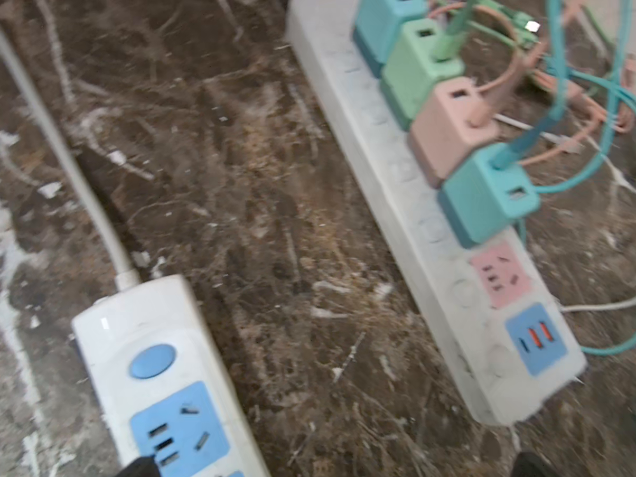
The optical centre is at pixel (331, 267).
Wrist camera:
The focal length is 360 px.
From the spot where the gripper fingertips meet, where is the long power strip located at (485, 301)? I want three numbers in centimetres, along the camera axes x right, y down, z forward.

(9.3, -3.2, 12.3)

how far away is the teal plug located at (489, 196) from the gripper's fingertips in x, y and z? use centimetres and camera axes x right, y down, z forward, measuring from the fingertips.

(8.3, -8.7, 9.6)

